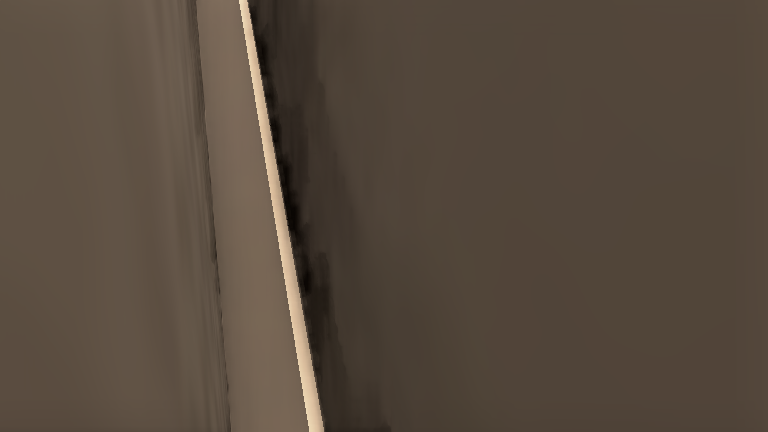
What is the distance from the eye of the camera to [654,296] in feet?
0.382

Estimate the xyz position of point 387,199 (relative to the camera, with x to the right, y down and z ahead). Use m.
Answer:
(0.002, -0.009, 0.296)

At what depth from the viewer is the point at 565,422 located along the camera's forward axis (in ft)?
0.501

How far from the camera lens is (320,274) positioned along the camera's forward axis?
0.531 m

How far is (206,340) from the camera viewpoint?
0.234 m

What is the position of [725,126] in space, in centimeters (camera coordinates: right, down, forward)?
(6.2, -1.6, 9.7)

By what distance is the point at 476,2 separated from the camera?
18.1 centimetres

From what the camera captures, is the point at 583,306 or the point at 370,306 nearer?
the point at 583,306

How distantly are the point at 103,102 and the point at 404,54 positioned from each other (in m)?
0.207

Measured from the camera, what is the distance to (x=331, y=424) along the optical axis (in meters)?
0.548

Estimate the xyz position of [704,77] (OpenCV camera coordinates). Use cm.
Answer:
(6.0, -2.6, 10.0)

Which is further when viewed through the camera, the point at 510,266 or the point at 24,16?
the point at 510,266

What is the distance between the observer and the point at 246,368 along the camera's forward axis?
24.16 inches

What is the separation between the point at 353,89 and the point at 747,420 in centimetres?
28.8

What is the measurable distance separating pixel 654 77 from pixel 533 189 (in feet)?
0.172

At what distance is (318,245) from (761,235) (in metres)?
0.455

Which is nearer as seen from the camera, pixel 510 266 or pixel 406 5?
pixel 510 266

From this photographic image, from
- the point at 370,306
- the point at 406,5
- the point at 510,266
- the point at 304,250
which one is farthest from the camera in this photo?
the point at 304,250

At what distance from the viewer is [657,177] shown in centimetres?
11.3

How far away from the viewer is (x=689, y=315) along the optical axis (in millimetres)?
108

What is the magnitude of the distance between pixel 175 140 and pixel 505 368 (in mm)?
131

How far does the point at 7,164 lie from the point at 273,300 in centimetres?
66.3

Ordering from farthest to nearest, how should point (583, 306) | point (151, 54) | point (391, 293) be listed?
point (391, 293)
point (583, 306)
point (151, 54)
